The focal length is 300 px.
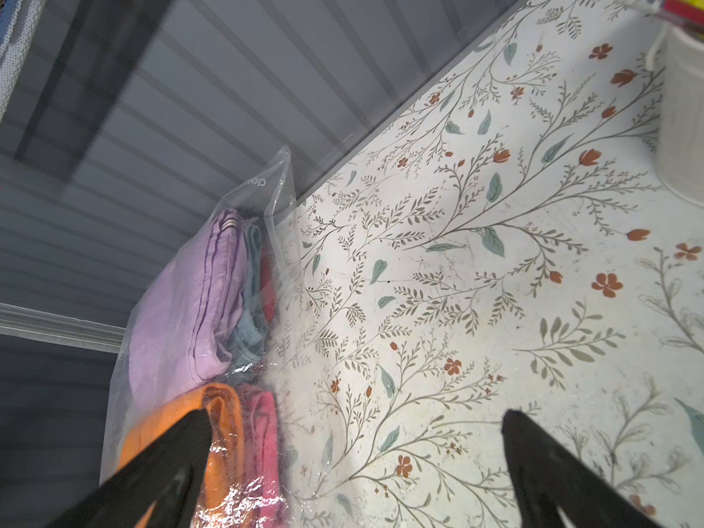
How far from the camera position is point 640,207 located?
0.699 feet

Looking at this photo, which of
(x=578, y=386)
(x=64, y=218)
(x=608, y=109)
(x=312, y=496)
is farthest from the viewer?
(x=64, y=218)

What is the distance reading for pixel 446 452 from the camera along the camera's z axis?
24.0cm

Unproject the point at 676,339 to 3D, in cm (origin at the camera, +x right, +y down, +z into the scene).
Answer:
(20.3, 4.4, 17.9)

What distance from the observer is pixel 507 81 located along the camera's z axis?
33.1 centimetres

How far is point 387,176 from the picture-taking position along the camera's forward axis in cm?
40.7

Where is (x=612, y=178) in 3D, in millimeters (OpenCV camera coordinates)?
(210, -64, 231)

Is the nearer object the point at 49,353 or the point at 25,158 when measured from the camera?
the point at 25,158

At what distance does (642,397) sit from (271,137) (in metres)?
0.49

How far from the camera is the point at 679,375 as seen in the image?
17.3 centimetres

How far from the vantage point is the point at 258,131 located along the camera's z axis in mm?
448

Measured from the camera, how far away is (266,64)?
14.98 inches

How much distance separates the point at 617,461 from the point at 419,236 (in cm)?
22.8

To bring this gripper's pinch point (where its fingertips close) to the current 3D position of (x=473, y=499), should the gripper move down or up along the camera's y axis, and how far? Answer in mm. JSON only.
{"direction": "down", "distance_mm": 113}

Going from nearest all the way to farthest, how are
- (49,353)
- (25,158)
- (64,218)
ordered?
(25,158), (64,218), (49,353)

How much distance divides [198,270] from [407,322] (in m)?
0.32

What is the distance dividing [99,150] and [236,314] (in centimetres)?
31.1

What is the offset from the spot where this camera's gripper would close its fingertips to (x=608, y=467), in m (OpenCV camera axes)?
(0.155, 0.068, 0.083)

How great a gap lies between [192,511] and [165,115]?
0.46 meters

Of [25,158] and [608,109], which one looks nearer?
[608,109]

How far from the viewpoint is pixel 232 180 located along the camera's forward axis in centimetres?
50.6

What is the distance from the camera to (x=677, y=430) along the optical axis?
167 mm

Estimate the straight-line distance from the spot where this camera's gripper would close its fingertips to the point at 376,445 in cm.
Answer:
21.6

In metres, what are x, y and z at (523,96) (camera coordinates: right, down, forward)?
(0.185, -0.169, 0.311)

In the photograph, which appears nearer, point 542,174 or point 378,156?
point 542,174

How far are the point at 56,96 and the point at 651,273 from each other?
63.7 cm

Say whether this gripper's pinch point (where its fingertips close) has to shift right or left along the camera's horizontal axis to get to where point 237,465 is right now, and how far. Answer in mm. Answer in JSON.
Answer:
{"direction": "left", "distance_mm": 111}
